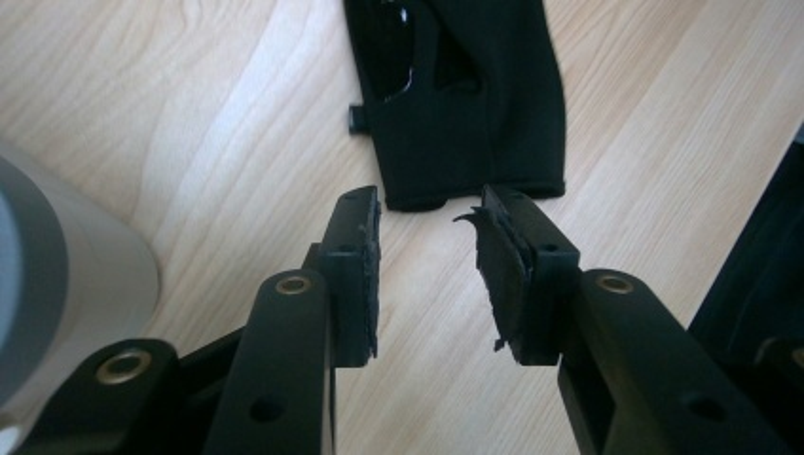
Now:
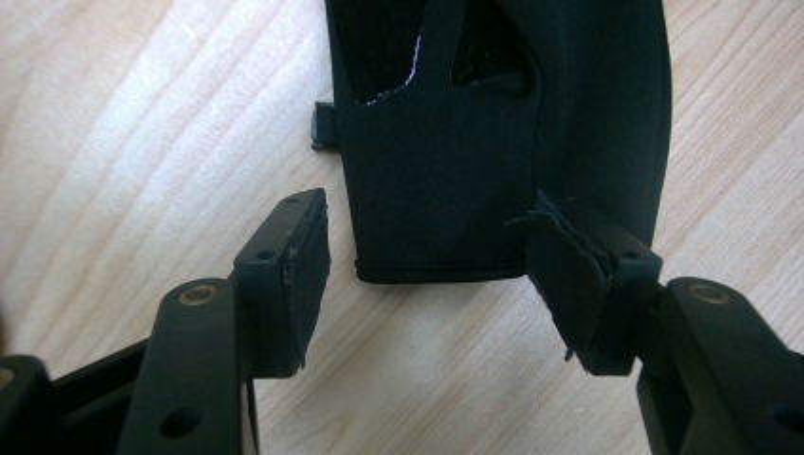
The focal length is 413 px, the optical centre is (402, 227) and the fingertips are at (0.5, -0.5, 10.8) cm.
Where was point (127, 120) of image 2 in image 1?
[230, 126]
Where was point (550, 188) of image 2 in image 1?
[501, 148]
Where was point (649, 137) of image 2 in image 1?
[555, 111]
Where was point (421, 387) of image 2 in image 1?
[437, 283]
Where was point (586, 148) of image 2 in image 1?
[519, 120]
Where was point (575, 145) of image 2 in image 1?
[513, 119]
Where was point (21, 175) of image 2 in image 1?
[162, 167]
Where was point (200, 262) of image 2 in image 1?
[284, 215]
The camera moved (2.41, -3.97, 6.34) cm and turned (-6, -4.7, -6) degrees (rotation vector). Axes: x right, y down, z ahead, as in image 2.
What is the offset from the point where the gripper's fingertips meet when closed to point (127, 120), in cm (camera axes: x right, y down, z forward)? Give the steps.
In image 1: (230, 126)
Lens distortion: small
With the camera's turn undone = (230, 126) rotated by (6, 4.7, 6) degrees = (277, 67)
Shift in x = 277 - 127 = 150 px
Pixels from centre = 277 - 402 = -125 px
Depth = (focal length · move right - pixels from centre · move ahead) / shift = (413 · 2.41 - (-125) · 6.34) / 150 = (995.33 - (-792.5)) / 150 = 1787.83 / 150 = 11.9 cm
Right of the camera = (x - centre x) · depth / focal length = (127 - 402) · 11.9 / 413 = -7.9 cm
Down from the camera = (y - centre y) · depth / focal length = (120 - 227) · 11.9 / 413 = -3.1 cm
Offset = (right, down, depth) - fingertips = (-7.9, -3.1, 11.9) - (0.5, -0.5, 10.8) = (-8.4, -2.6, 1.1) cm
If I closed now, would that point be between the fingertips? no
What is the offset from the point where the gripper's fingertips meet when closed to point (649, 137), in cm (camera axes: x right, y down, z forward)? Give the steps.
In image 1: (555, 111)
Lens distortion: small
With the camera's turn undone = (555, 111) rotated by (6, 4.7, 6) degrees = (616, 78)
Shift in y = 78 - 137 = -59 px
Pixels from centre = 78 - 227 = -149 px
Depth = (focal length · move down - pixels from centre · move ahead) / shift = (413 · (-3.97) - (-149) · 6.34) / (-59) = (-1639.61 - (-944.66)) / (-59) = -694.95 / (-59) = 11.8 cm
Right of the camera = (x - centre x) · depth / focal length = (649 - 402) · 11.8 / 413 = 7.1 cm
Down from the camera = (y - centre y) · depth / focal length = (137 - 227) · 11.8 / 413 = -2.6 cm
Offset = (right, down, depth) - fingertips = (7.1, -2.6, 11.8) - (0.5, -0.5, 10.8) = (6.6, -2.1, 1.0) cm
If I closed now, would that point be between the fingertips? no
